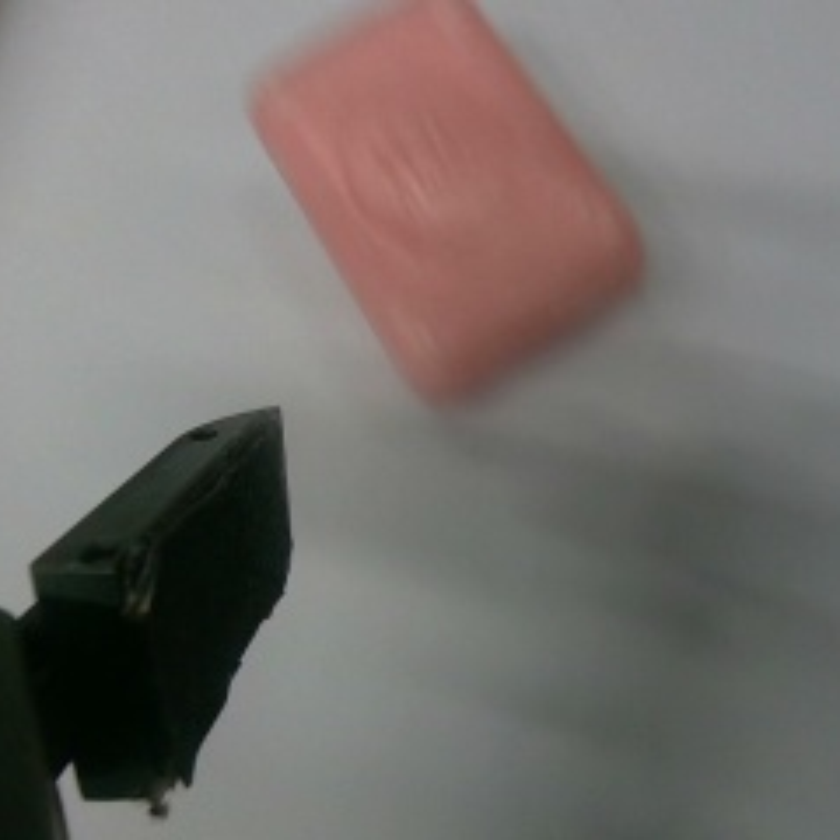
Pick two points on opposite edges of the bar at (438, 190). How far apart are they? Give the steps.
Actual size ≈ 5.0 cm
Edge pixels: (334, 257), (556, 116)
Apparent size = √((556 − 334)² + (257 − 116)²) = 263 px
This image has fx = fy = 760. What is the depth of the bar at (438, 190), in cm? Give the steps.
Depth = focal length × actual size ÷ apparent size = 760 × 5.0 ÷ 263 = 14.4 cm
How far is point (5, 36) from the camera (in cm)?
19.8
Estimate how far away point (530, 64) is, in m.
0.177
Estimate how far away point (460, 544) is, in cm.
15.7
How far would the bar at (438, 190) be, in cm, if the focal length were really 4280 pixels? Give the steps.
Depth = focal length × actual size ÷ apparent size = 4280 × 5.0 ÷ 263 = 81.4 cm
